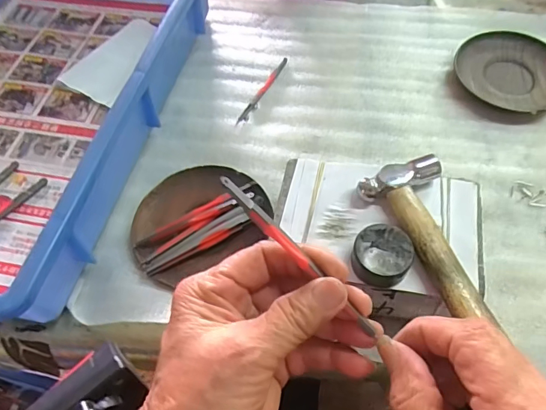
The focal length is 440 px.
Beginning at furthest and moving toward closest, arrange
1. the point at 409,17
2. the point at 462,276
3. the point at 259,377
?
the point at 409,17 > the point at 462,276 > the point at 259,377

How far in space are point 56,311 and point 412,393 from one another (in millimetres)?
265

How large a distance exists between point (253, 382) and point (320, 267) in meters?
0.060

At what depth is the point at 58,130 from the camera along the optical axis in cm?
44.2

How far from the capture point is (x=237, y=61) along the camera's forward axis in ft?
1.611

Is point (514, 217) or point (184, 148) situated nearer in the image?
point (514, 217)

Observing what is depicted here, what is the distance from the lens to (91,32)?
0.521m

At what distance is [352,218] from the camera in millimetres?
317

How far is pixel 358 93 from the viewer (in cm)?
45.8

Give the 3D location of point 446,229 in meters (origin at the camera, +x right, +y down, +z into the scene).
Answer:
(0.122, 0.017, 0.308)

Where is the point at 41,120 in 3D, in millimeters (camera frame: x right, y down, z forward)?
(-233, -85, 450)

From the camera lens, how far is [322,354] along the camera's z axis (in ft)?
0.730

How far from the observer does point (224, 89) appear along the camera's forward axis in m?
0.469

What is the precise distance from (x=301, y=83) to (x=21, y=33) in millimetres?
340

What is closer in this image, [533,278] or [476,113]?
[533,278]

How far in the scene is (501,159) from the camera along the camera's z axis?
1.351ft

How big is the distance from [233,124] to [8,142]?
220 millimetres

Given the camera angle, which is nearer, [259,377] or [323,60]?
[259,377]

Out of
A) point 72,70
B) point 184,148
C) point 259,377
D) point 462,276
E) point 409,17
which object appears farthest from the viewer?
point 409,17

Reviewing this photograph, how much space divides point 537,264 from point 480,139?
0.435 ft

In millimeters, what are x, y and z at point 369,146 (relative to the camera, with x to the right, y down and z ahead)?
(93, -56, 424)

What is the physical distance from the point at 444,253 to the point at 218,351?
17.0 centimetres

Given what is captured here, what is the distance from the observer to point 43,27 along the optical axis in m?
0.531
